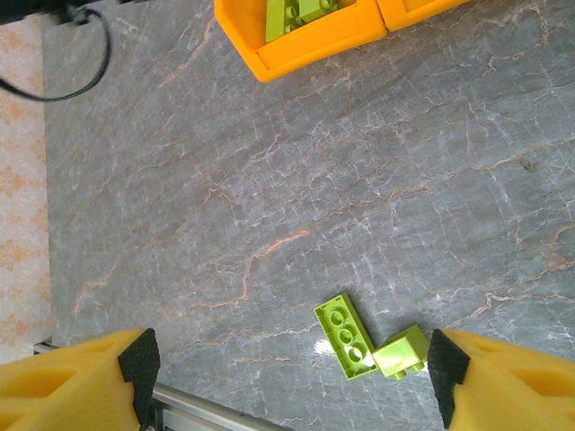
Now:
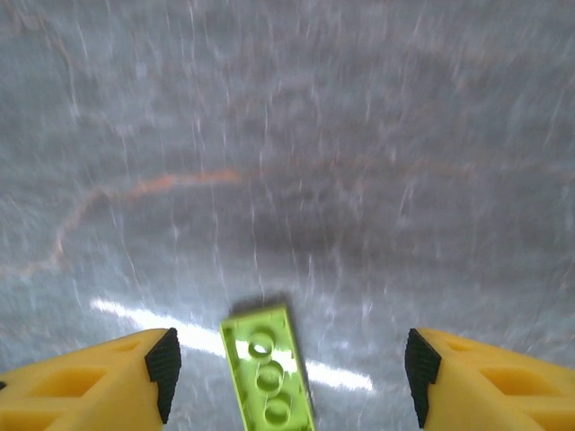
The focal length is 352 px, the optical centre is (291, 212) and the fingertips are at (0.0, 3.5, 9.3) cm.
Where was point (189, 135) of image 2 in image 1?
[281, 217]
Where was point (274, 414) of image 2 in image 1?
[354, 356]
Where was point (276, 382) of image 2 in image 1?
[350, 337]
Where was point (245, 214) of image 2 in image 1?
[315, 249]
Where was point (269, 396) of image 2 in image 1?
[348, 346]
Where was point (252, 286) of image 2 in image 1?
[329, 287]
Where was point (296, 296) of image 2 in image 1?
[352, 287]
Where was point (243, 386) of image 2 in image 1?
[337, 343]
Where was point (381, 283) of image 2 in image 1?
[395, 269]
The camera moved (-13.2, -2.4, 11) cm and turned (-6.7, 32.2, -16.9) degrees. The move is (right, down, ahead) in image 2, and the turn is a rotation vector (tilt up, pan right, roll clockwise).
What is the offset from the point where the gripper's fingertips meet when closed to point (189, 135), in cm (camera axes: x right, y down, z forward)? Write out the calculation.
In image 1: (281, 217)
Lens distortion: small
With the camera's turn undone = (281, 217) rotated by (6.7, -32.2, 16.9) degrees = (63, 134)
Shift in x = 63 - 189 = -126 px
Pixels from centre = 63 - 291 = -228 px
Depth = (focal length * move right - pixels from centre * move ahead) / shift = (352 * (-13.2) - (-228) * 11) / (-126) = (-4646.4 - (-2508)) / (-126) = -2138.4 / (-126) = 17.0 cm
Right of the camera = (x - centre x) * depth / focal length = (189 - 291) * 17.0 / 352 = -4.9 cm
Down from the camera = (y - centre y) * depth / focal length = (135 - 212) * 17.0 / 352 = -3.7 cm
Offset = (right, down, depth) - fingertips = (-4.9, -3.7, 17.0) - (0.0, 3.5, 9.3) = (-4.9, -7.2, 7.7) cm
Would the fingertips close on that exact spot? no
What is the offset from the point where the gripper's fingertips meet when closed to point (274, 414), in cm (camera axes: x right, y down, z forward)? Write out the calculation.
In image 1: (354, 356)
Lens distortion: small
With the camera's turn undone = (354, 356) rotated by (6.7, -32.2, 16.9) degrees = (110, 302)
Shift in x = 110 - 274 = -164 px
Pixels from centre = 110 - 291 = -181 px
Depth = (focal length * move right - pixels from centre * move ahead) / shift = (352 * (-13.2) - (-181) * 11) / (-164) = (-4646.4 - (-1991)) / (-164) = -2655.4 / (-164) = 16.2 cm
Right of the camera = (x - centre x) * depth / focal length = (274 - 291) * 16.2 / 352 = -0.8 cm
Down from the camera = (y - centre y) * depth / focal length = (414 - 212) * 16.2 / 352 = 9.3 cm
Offset = (right, down, depth) - fingertips = (-0.8, 9.3, 16.2) - (0.0, 3.5, 9.3) = (-0.8, 5.8, 6.9) cm
Would the fingertips close on that exact spot? no
